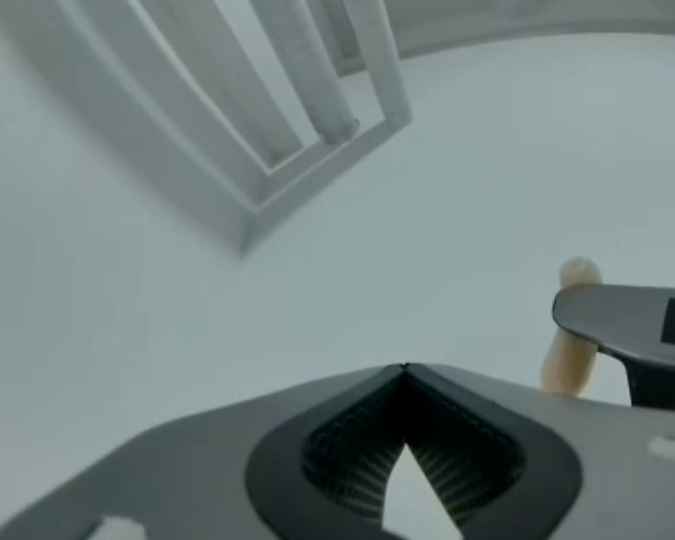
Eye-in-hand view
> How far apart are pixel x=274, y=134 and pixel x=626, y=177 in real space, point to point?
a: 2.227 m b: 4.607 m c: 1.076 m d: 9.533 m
c
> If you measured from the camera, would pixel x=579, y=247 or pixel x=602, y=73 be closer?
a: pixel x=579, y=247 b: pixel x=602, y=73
a
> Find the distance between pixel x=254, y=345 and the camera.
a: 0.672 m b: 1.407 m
a
